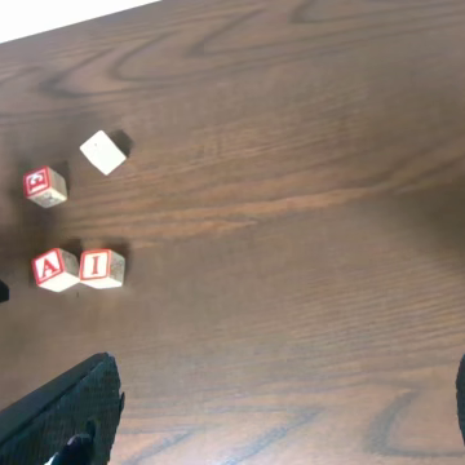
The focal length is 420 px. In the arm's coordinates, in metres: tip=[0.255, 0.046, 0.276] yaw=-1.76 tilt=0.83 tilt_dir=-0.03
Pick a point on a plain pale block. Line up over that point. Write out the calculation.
Plain pale block: at (98, 149)
Going straight down, the gripper lands at: (339, 397)
Error right in the image ≈ -0.246 m
Error up in the image ≈ 0.246 m
Image right, in the arm's axes = (cos(yaw), sin(yaw)) = (cos(-1.76), sin(-1.76)) = (-0.188, -0.982)
Image up, in the arm's axes = (-sin(yaw), cos(yaw)) = (0.982, -0.188)
Move = error right · image right + error up · image up = -0.246 · (-0.188, -0.982) + 0.246 · (0.982, -0.188) = (0.288, 0.195) m
Target = tip + move = (0.255, 0.046) + (0.288, 0.195) = (0.543, 0.241) m
Length of the move = √(0.288² + 0.195²) = 0.348 m
Lined up before moving (within 0.02 m)? 0.348 ≥ 0.02, so no
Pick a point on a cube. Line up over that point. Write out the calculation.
Cube: at (101, 262)
Going straight down, the gripper lands at: (339, 397)
Error right in the image ≈ -0.220 m
Error up in the image ≈ 0.118 m
Image right, in the arm's axes = (cos(yaw), sin(yaw)) = (cos(-1.76), sin(-1.76)) = (-0.188, -0.982)
Image up, in the arm's axes = (-sin(yaw), cos(yaw)) = (0.982, -0.188)
Move = error right · image right + error up · image up = -0.220 · (-0.188, -0.982) + 0.118 · (0.982, -0.188) = (0.157, 0.194) m
Target = tip + move = (0.255, 0.046) + (0.157, 0.194) = (0.412, 0.240) m
Length of the move = √(0.157² + 0.194²) = 0.250 m
Lined up before moving (within 0.02 m)? 0.250 ≥ 0.02, so no
